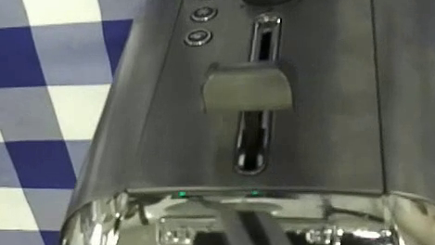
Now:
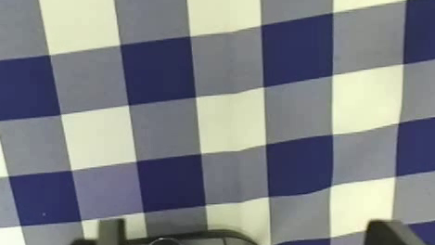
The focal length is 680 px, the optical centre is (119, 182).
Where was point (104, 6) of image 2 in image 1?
out of view
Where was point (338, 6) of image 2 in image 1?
out of view
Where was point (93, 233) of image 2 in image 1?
out of view
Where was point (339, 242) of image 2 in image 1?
out of view
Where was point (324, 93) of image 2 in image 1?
out of view
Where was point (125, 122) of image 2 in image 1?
out of view
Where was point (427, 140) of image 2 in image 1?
out of view
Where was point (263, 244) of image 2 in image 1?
out of view
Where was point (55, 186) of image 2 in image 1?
out of view
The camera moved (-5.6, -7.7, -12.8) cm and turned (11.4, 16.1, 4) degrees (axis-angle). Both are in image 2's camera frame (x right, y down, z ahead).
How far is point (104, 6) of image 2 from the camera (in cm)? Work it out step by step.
Same point in image 1: out of view, so can't triangulate
Estimated depth: about 41.1 cm
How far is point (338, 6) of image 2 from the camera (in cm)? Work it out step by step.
Same point in image 1: out of view, so can't triangulate
Estimated depth: about 41.2 cm
